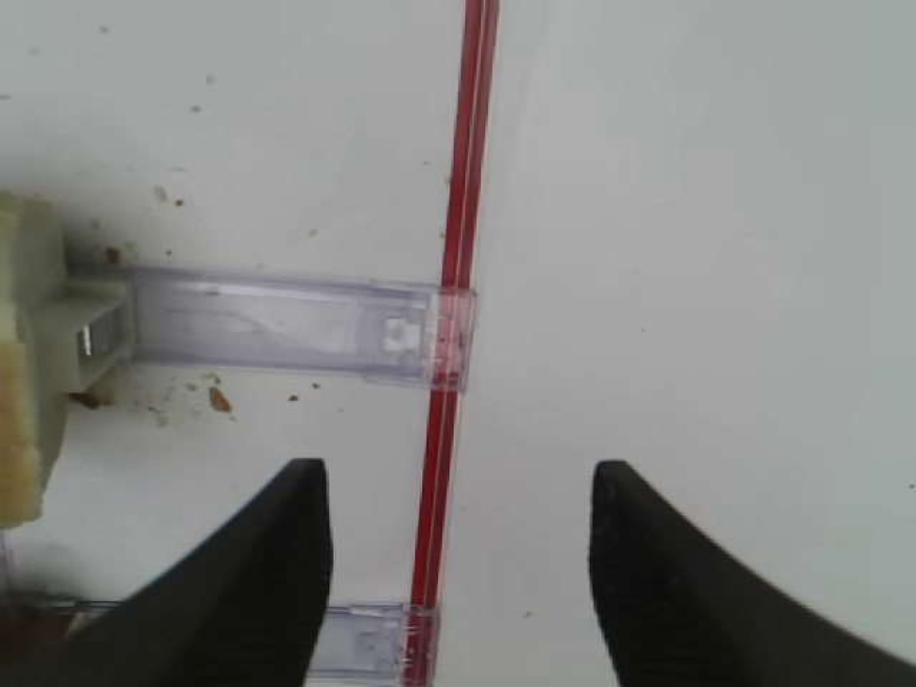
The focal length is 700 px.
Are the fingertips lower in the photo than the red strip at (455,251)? Yes.
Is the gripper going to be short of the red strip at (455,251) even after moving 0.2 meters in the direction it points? No.
